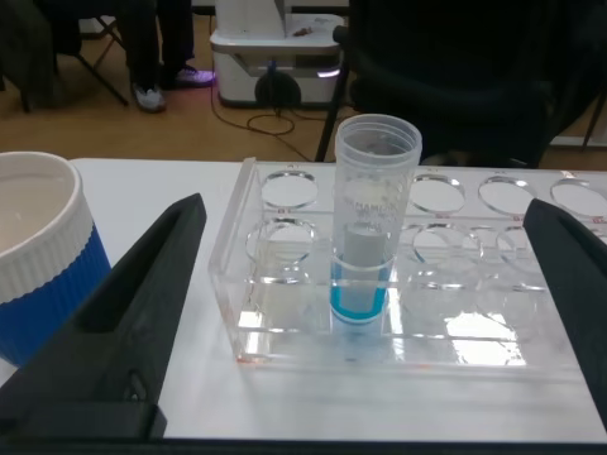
lens-to-blue-and-white paper cup near (8, 272) distance	6 inches
the surface at (361, 199) z distance from camera	6 inches
camera-to-surface at (176, 89) distance	80 inches
foreground pick, the surface at (130, 166) vs the surface at (197, 154)	The surface at (130, 166)
the surface at (81, 95) range from camera	80 inches
camera range to the surface at (602, 56)	31 inches
sensor-to-surface at (285, 218) distance	8 inches
direct distance the blue-and-white paper cup near (8, 272)–the surface at (285, 218)	4 inches
